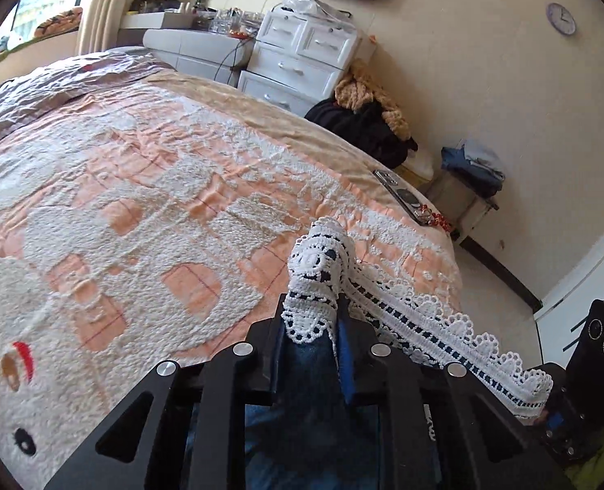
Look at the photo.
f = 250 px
Prompt: How far does the surface at (172, 109) sit from the surface at (104, 157)?
Response: 21.3 centimetres

Prompt: Give me the range from the camera to the bedspread @ (156, 210).
Response: 24.6 centimetres

Prompt: Has the surface at (104, 157) got more than 58 centimetres of space between it and the camera?
Response: no

Prompt: Range to the surface at (482, 149)?
Response: 106.2 centimetres

Prompt: Compute the depth of the surface at (476, 185) in camera coordinates.
Response: 101.8 centimetres

Prompt: Check whether the distance from the camera to the surface at (320, 112) is below 80 centimetres.
Response: no

